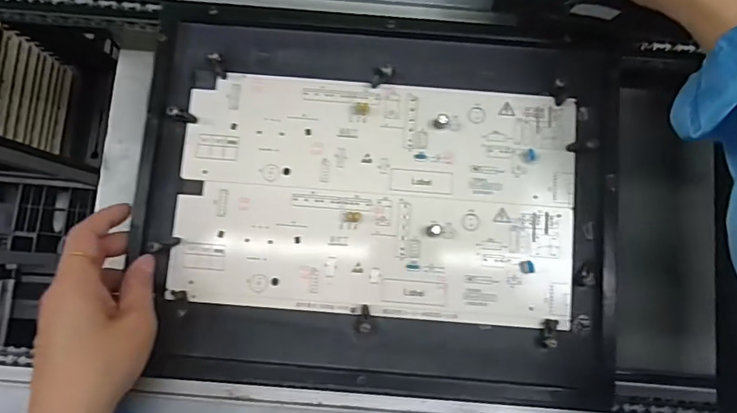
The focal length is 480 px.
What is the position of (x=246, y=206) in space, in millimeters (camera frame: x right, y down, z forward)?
(-91, 0, 365)

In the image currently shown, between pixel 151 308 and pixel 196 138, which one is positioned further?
pixel 196 138

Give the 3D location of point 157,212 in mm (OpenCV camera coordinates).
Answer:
(-155, 4, 361)

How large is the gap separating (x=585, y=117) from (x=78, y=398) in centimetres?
38.2

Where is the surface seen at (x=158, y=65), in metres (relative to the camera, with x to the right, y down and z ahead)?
(-0.157, -0.106, 0.368)

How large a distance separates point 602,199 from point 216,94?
0.30 metres

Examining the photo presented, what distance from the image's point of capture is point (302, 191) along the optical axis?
14.37 inches

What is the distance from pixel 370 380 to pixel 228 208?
0.16 metres

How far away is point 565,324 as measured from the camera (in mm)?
348

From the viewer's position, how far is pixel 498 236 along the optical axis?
35.7 centimetres

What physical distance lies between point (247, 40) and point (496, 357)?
30.3cm

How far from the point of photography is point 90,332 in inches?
11.31

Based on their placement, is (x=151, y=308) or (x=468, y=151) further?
(x=468, y=151)

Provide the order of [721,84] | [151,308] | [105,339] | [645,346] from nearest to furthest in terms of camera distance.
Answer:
[721,84], [105,339], [151,308], [645,346]

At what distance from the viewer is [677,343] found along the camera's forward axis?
44.1 centimetres

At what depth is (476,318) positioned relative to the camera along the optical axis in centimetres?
35.1

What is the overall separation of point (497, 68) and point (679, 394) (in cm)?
30.2

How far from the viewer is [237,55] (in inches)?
14.80

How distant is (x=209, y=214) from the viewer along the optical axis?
0.36m

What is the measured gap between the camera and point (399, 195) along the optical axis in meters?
0.36

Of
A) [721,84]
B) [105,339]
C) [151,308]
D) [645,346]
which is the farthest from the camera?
[645,346]

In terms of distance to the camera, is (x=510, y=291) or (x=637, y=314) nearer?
(x=510, y=291)

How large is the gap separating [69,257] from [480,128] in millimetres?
293
